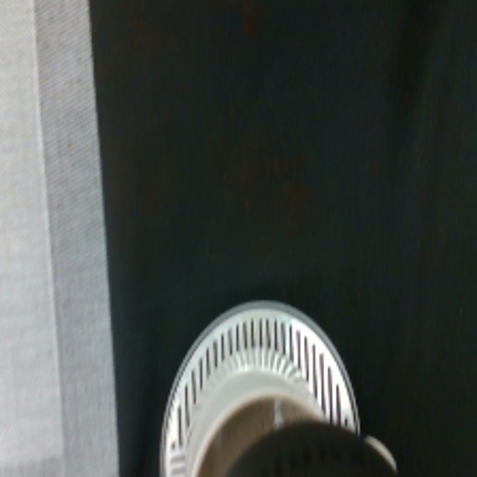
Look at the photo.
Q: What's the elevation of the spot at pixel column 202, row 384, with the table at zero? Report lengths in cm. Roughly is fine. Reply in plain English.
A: The spot at pixel column 202, row 384 is 3 cm above the table.
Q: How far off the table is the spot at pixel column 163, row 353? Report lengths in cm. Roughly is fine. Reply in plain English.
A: Relative to the table, the height of the spot at pixel column 163, row 353 is 0 cm.
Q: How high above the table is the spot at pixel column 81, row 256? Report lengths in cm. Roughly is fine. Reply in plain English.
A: The spot at pixel column 81, row 256 is 0 cm above the table.
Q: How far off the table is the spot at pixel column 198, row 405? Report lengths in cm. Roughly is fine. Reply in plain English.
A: Measured up from the table, the spot at pixel column 198, row 405 is at 3 cm.
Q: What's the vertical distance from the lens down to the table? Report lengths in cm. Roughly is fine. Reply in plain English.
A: The lens's height over the table is 41 cm.
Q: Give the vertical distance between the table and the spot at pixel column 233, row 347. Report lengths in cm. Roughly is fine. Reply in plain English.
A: Relative to the table, the height of the spot at pixel column 233, row 347 is 3 cm.
